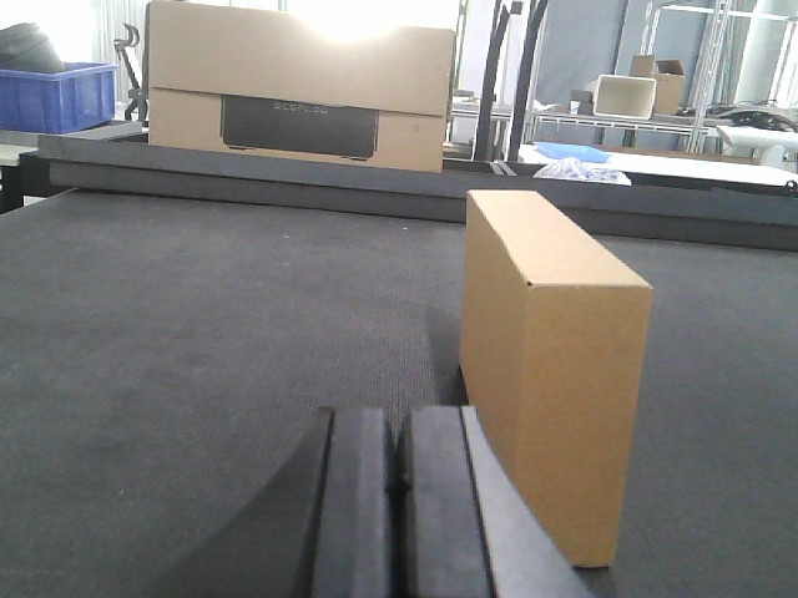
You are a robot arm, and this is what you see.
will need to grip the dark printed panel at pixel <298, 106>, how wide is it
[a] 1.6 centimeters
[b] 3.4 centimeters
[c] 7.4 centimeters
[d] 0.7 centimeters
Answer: c
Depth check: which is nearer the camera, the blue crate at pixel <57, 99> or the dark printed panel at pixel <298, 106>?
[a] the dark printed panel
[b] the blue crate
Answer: a
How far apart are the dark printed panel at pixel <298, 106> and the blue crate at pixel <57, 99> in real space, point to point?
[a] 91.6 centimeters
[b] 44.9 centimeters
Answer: a
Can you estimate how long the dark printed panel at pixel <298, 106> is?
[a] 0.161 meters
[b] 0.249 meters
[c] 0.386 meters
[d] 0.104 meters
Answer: b
